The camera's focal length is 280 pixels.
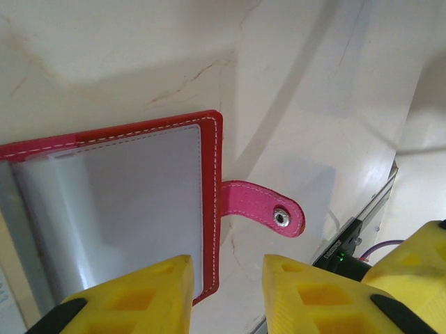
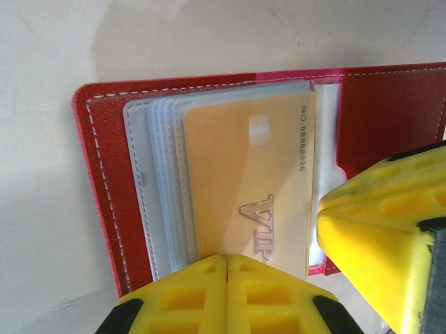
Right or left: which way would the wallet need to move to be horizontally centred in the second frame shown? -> left
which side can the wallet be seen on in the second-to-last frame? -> left
